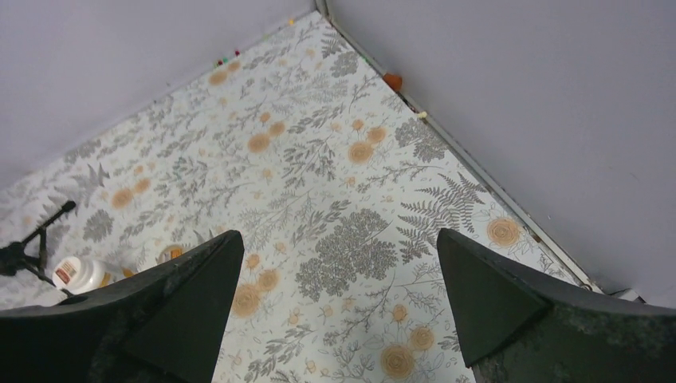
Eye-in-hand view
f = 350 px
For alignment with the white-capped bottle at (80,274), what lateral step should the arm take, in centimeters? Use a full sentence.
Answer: The lateral offset of the white-capped bottle at (80,274) from the gripper fingertips is 33.1 centimeters left.
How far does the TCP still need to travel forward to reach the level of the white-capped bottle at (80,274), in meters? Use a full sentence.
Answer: Only counting the approach direction, the white-capped bottle at (80,274) is forward of the fingertip plane by 0.119 meters.
